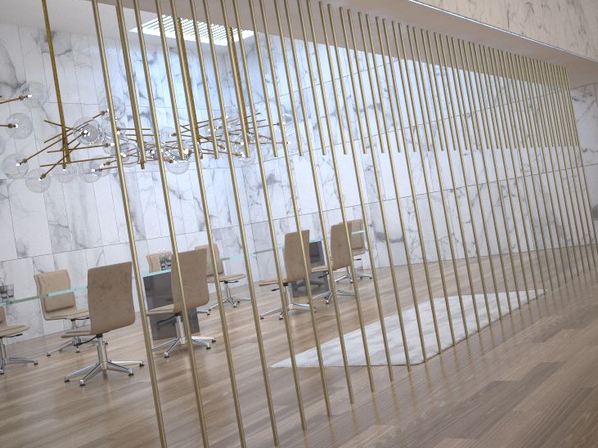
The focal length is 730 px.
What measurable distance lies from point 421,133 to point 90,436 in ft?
32.1

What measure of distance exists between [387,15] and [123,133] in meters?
3.51

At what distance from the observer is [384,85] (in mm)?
13489

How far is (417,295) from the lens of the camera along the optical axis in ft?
28.7

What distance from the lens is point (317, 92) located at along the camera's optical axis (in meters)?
14.4

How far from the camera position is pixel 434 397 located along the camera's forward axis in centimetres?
409

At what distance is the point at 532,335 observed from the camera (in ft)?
17.5

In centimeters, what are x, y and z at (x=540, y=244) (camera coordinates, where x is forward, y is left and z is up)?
(1208, -401, -34)

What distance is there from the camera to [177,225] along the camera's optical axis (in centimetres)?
1397

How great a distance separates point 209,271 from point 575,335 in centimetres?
707

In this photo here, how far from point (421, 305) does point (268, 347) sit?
73.6 inches

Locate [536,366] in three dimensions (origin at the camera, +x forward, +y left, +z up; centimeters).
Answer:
(441, -143, -86)

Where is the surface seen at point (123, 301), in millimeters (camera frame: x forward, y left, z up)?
(6609, 1598, -701)

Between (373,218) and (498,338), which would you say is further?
(373,218)

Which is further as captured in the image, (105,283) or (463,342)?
(105,283)

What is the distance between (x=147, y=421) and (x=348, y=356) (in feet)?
5.43

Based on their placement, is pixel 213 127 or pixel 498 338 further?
pixel 498 338

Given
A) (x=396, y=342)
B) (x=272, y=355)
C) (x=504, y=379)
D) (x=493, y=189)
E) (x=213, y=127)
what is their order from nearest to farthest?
1. (x=213, y=127)
2. (x=504, y=379)
3. (x=396, y=342)
4. (x=272, y=355)
5. (x=493, y=189)

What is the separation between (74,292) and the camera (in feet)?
39.1

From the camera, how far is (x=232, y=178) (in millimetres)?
3670

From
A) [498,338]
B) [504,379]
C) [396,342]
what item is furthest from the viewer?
[396,342]

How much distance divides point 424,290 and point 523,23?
3.59m

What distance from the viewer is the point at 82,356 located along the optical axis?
828 centimetres
